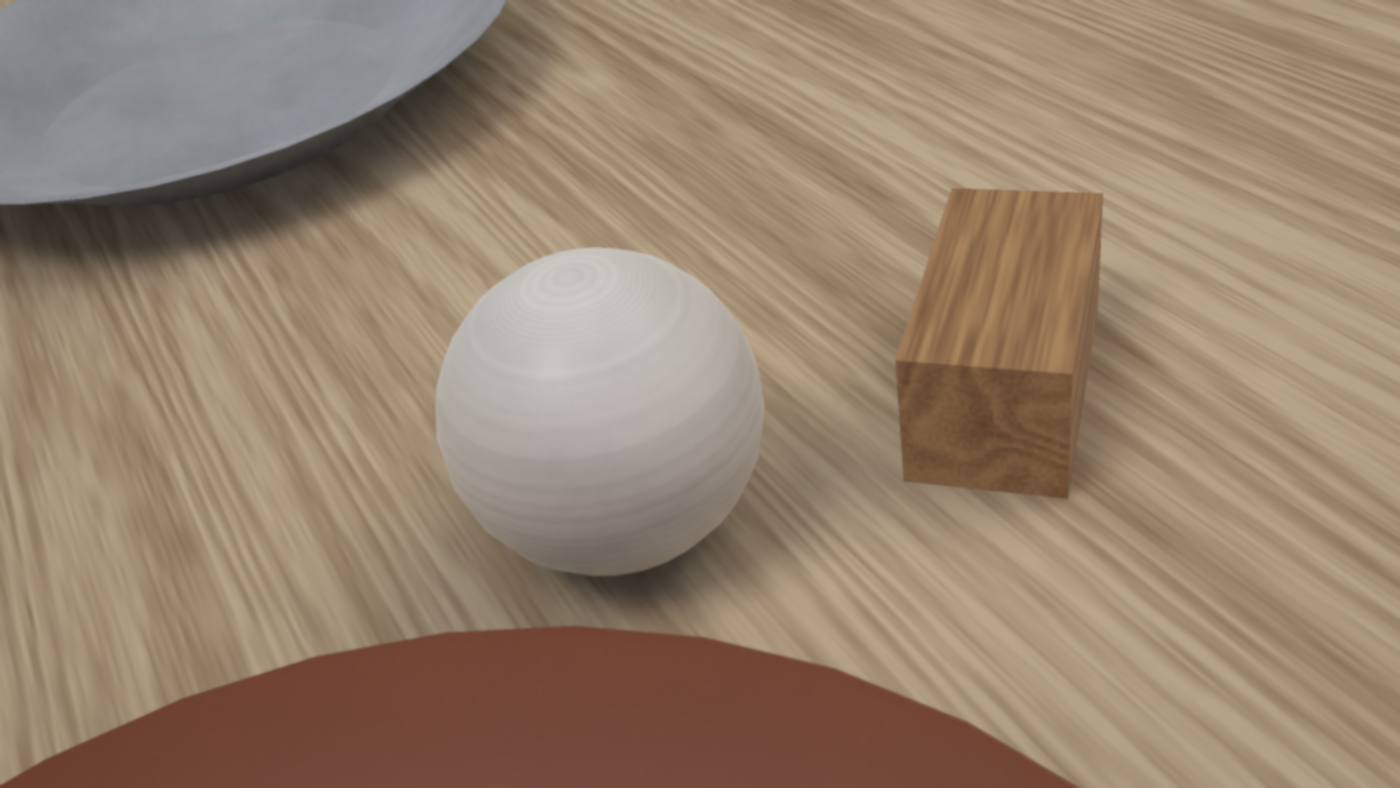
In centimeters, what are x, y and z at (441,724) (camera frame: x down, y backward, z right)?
(4.9, -20.1, -3.8)

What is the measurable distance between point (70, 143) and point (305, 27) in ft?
0.29

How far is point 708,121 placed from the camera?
1.212ft

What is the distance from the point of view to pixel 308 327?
1.043 feet

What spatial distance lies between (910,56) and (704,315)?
0.637ft

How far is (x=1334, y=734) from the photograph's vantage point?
0.19m

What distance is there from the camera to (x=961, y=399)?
23.1 cm

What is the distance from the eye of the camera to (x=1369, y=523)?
22.4 cm

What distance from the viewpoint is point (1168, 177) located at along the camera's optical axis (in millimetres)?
314

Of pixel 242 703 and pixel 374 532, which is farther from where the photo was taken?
pixel 374 532

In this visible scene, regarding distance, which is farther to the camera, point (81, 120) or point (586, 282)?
point (81, 120)

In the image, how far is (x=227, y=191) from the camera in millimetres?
379

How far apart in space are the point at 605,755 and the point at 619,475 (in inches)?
1.62

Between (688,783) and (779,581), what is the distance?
0.171 ft

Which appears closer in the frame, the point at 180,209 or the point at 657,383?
the point at 657,383

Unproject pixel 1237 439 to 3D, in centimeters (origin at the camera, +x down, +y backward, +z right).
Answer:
(0.8, -24.4, 9.7)

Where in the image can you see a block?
(1001,342)

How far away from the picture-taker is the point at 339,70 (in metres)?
0.42
